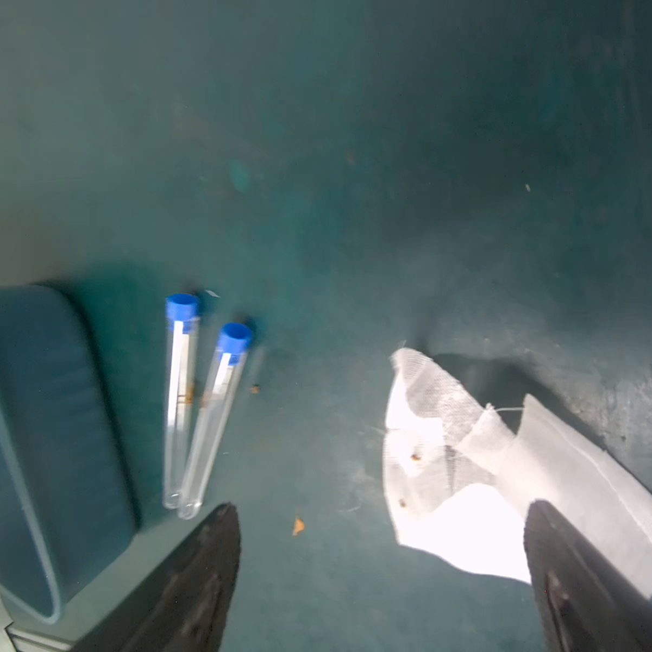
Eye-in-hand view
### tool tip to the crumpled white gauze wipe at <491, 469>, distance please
7.8 cm

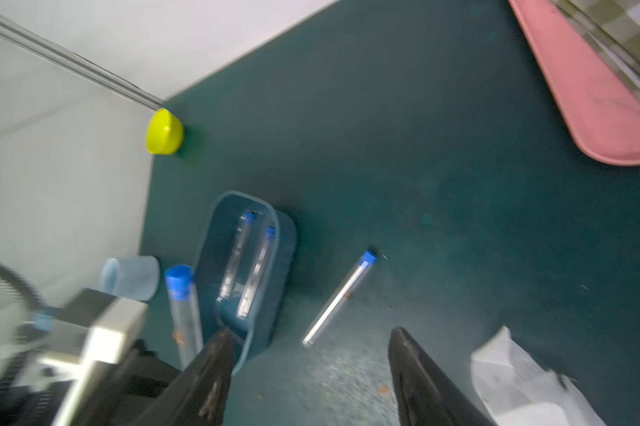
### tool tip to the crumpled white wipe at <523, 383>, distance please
25.2 cm

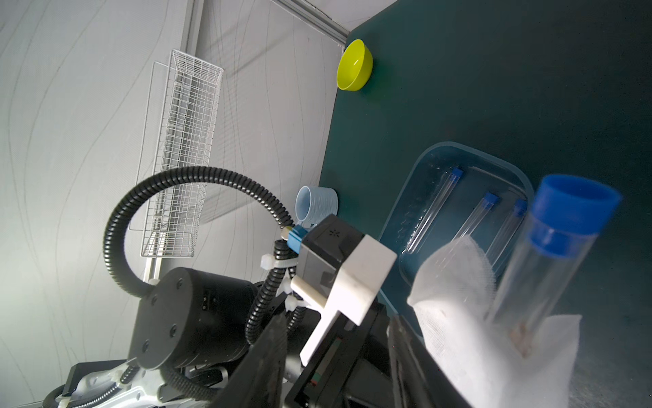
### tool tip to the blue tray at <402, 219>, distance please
32.0 cm

